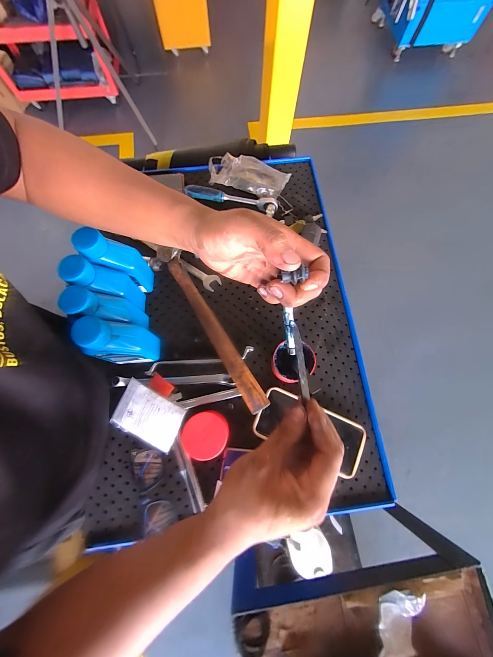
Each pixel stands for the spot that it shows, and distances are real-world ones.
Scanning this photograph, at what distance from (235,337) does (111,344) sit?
20.1 centimetres

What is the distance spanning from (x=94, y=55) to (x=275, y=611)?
9.269 ft

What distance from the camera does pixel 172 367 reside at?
0.425m

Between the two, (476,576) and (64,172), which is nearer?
(64,172)

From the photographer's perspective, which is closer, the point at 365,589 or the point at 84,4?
the point at 365,589

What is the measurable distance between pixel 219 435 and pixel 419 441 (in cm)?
149.8

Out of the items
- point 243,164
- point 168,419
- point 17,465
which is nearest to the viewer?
point 17,465

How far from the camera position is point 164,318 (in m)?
0.456

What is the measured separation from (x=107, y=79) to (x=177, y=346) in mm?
2402

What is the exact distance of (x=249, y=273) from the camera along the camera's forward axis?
0.900ft

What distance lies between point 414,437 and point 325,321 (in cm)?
135.2

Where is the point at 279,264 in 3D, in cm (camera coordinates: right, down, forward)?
(2.6, -5.1, 19.8)

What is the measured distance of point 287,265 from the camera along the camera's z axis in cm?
19.6

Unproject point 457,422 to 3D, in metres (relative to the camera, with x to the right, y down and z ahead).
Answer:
(1.138, 0.505, 1.349)

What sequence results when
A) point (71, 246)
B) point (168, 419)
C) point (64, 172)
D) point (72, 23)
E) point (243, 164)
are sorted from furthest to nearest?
point (72, 23), point (243, 164), point (168, 419), point (71, 246), point (64, 172)

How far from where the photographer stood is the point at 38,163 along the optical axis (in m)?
0.256

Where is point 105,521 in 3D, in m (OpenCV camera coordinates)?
(-0.209, 0.287, 0.371)

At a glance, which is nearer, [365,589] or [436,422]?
[365,589]

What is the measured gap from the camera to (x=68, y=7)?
1.333m

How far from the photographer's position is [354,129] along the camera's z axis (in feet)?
6.073

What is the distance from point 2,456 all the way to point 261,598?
20.76 inches

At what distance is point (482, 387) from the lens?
4.093ft

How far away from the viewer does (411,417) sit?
139.0 centimetres
